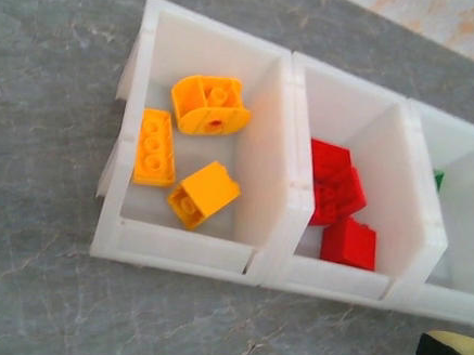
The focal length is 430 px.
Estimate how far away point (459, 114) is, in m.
0.559
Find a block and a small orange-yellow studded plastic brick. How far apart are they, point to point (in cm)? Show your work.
Block: at (208, 107), depth ≈ 32.8 cm
Small orange-yellow studded plastic brick: at (153, 170), depth ≈ 31.8 cm
Difference across the image ≈ 6.4 cm
Depth difference = 32.8 - 31.8 = 1.0 cm
Distance = sqrt(difference across the image^2 + depth difference^2) = sqrt(6.4^2 + 1.0^2) = 6.5 cm
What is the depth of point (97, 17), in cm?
37.9
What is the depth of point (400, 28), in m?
0.590
